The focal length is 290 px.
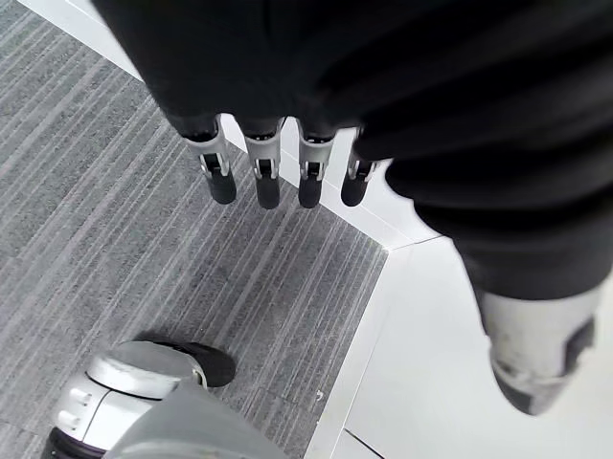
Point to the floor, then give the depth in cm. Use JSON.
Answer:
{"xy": [114, 209], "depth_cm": 52.8}

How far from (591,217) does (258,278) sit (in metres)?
0.57

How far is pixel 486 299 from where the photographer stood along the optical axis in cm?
10.8

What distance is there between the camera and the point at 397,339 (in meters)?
0.52

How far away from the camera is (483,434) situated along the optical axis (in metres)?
0.31

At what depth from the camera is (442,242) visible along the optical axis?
0.56 m

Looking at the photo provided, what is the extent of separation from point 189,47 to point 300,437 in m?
0.68

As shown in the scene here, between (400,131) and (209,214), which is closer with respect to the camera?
(400,131)

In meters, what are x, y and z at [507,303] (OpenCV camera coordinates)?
(0.066, 0.023, 0.098)

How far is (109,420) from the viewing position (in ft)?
0.79

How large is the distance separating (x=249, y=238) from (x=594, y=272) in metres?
0.57

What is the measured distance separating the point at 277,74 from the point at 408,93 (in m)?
0.03

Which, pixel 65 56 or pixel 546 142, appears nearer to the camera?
pixel 546 142

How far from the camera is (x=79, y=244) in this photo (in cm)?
49.8

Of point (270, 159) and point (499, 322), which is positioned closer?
point (499, 322)

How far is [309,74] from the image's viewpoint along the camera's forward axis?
6.5 cm

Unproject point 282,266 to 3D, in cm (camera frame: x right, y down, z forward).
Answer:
(-7.1, 6.4, 62.0)

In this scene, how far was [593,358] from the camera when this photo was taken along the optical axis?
25.8cm
